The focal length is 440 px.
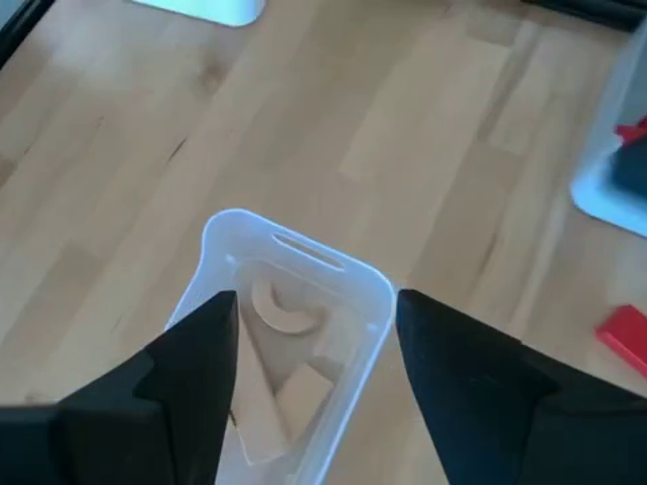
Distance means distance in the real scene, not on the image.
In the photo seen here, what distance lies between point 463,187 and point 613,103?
0.126 meters

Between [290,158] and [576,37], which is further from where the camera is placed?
[576,37]

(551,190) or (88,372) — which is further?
(551,190)

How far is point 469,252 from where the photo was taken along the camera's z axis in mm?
371

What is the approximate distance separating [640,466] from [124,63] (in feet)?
1.638

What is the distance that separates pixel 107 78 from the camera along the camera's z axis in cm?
42.9

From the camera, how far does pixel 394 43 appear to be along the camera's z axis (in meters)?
0.436

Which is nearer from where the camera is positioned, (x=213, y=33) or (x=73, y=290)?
(x=73, y=290)

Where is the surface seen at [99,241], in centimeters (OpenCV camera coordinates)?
(-20.1, -0.1, 37.5)

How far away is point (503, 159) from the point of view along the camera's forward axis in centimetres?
39.6

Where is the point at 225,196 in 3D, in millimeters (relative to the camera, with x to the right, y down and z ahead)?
(-88, -42, 388)

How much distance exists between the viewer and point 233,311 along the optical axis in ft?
0.303

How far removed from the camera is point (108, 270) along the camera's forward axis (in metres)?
0.367

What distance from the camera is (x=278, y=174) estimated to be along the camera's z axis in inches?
15.54

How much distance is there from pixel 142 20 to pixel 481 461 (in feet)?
1.691

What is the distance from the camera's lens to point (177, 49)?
0.439m

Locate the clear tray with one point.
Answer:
(255,243)

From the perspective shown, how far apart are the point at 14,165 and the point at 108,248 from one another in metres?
0.140
